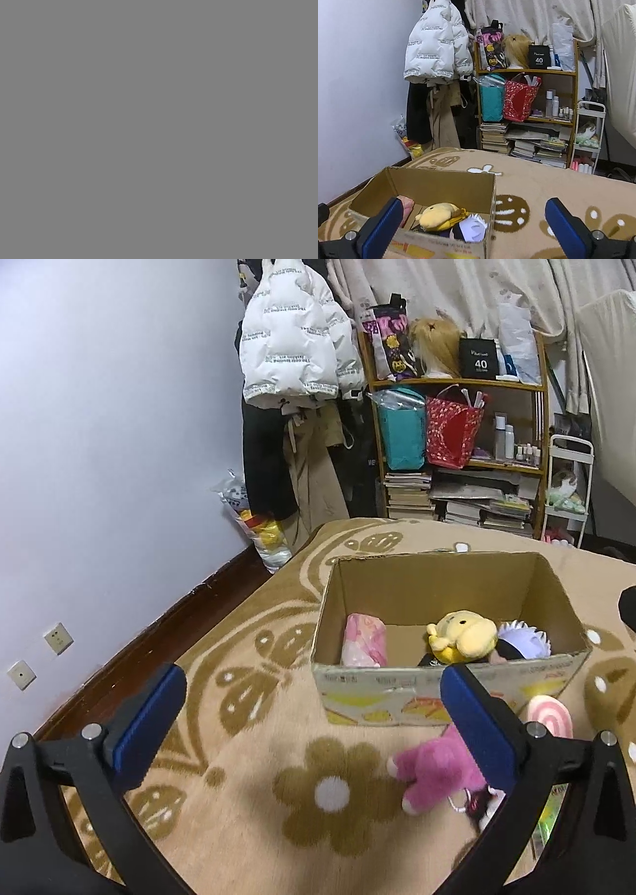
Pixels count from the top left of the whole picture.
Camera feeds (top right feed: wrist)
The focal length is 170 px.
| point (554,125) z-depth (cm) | 110.8 |
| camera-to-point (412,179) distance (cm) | 33.2 |
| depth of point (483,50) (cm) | 107.7 |
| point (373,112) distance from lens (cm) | 110.2 |
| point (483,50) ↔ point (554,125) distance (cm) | 71.3 |
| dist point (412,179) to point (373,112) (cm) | 103.3 |
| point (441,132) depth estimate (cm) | 128.9 |
